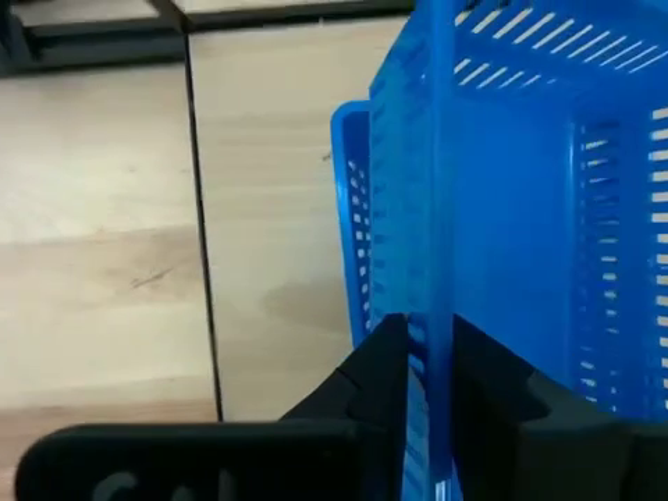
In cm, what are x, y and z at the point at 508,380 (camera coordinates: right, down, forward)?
(2.7, 2.0, 6.8)

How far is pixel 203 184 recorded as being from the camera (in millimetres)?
244

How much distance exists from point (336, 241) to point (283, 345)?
0.061 meters

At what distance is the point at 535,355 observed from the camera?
0.175 m

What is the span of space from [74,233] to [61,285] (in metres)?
0.033

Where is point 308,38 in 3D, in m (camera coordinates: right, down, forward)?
(-0.013, -0.112, 0.240)

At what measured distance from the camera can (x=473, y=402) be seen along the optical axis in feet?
0.236

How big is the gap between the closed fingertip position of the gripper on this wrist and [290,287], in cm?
13.8

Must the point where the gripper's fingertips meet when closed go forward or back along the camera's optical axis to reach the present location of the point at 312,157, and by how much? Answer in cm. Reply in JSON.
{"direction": "forward", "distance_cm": 13.1}

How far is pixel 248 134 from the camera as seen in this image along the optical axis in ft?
0.794

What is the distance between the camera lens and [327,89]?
23.9 cm

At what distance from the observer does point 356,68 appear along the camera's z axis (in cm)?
23.7

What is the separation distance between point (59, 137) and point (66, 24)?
63 mm

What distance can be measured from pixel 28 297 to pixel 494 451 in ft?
1.022

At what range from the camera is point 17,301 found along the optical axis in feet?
0.971

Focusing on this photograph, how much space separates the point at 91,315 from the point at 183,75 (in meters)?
0.153

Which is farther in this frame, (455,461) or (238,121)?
(238,121)

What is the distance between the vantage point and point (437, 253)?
87mm

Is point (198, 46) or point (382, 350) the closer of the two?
point (382, 350)

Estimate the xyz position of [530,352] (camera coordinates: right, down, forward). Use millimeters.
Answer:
(79, 41, 174)

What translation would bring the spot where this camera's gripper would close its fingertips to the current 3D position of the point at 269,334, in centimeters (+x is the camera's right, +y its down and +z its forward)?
(-5.4, 2.4, 13.2)

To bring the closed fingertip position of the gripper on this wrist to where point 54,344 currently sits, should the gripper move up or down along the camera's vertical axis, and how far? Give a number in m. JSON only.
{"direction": "down", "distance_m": 0.038}

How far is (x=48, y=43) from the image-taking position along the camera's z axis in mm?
270

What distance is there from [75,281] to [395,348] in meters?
0.261
